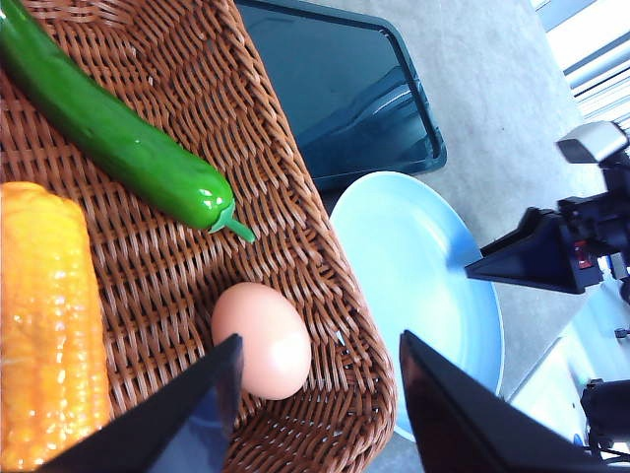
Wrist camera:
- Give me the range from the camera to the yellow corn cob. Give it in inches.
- about 5.8 inches
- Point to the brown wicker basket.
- column 294, row 196
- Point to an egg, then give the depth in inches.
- column 261, row 341, 8.2 inches
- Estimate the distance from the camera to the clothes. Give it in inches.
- no clothes visible
